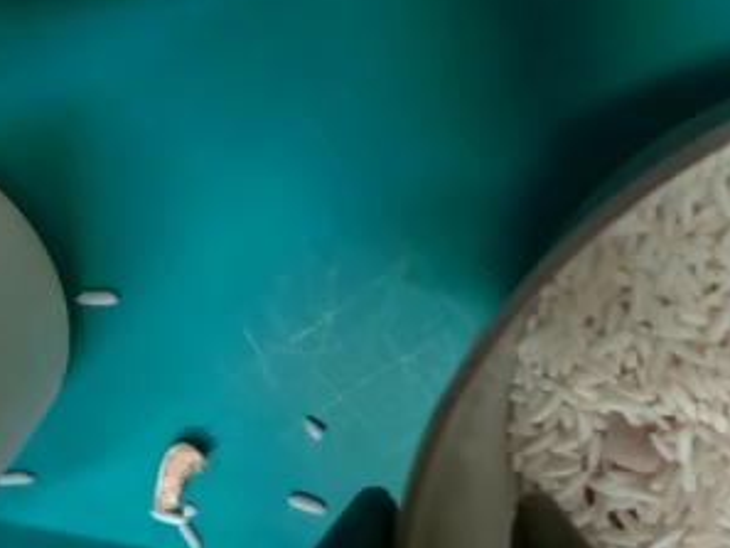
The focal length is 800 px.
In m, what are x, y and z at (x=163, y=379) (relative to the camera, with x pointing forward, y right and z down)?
(0.138, -0.033, 0.017)

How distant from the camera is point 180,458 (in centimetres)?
14.2

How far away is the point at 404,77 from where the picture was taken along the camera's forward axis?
0.359 ft

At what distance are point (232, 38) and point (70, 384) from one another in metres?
0.067

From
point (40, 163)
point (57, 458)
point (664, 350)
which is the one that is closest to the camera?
point (664, 350)

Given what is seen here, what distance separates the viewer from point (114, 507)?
15.2 cm

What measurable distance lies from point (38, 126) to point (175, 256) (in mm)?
28

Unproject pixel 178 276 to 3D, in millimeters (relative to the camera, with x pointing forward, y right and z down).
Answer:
(130, -29, 0)

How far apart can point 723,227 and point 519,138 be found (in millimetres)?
30

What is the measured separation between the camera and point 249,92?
0.115 metres

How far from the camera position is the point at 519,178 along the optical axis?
0.112 metres

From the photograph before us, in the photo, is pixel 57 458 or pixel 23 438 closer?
pixel 23 438

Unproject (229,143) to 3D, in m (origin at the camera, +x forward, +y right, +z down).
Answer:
(0.119, -0.019, -0.019)

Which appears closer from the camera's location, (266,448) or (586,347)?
(586,347)

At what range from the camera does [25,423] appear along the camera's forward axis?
0.125 metres

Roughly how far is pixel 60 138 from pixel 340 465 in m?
0.068

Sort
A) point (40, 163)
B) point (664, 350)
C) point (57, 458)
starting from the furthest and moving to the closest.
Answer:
point (57, 458) > point (40, 163) > point (664, 350)

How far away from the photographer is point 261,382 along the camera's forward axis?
5.29 inches

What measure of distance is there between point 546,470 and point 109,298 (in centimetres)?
7.4

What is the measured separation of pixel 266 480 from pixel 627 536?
0.062m

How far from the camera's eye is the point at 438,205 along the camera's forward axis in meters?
0.116

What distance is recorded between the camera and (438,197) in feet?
0.378

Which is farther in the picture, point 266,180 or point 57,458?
point 57,458
